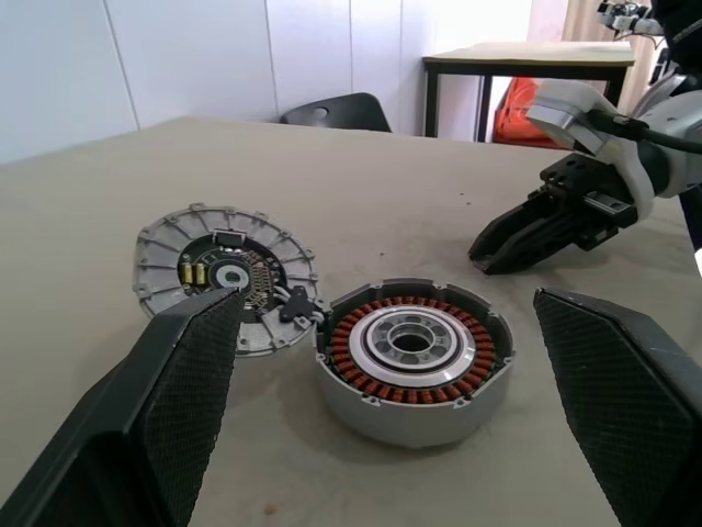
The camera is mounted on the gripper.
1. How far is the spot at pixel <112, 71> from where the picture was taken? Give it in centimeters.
Roughly 70.7 cm from the viewpoint.
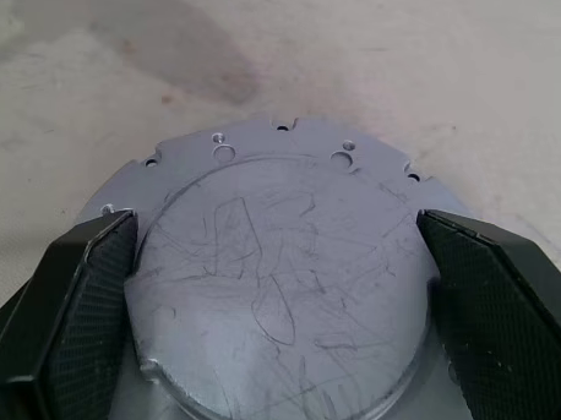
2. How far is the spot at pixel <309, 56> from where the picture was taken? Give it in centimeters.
Roughly 17.9 cm from the viewpoint.
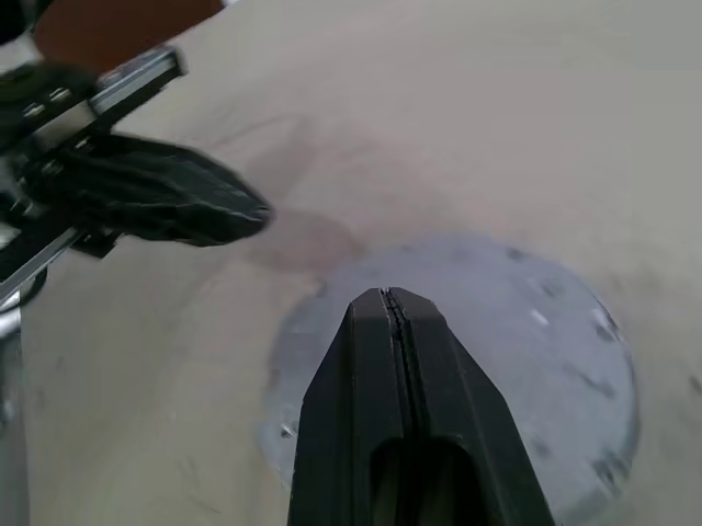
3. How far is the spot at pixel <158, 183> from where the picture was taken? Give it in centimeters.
Roughly 14.2 cm from the viewpoint.
